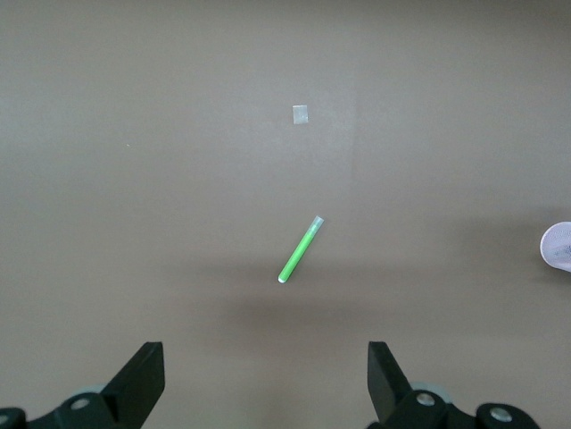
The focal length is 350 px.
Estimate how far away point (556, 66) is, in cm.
55.5
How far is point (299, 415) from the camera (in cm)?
63.6
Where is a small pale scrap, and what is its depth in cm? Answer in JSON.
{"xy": [300, 111], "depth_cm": 57.9}
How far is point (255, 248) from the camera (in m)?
0.607
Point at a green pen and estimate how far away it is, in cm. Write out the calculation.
Location: (318, 221)
Opposite edges: (280, 282), (320, 218)
Apparent span = √((320 − 280)² + (282 − 218)²) = 75 px
Actual span ≈ 13.1 cm
Distance from the camera = focal length × actual span ÷ apparent span = 350 × 13.1 ÷ 75 = 61.1 cm
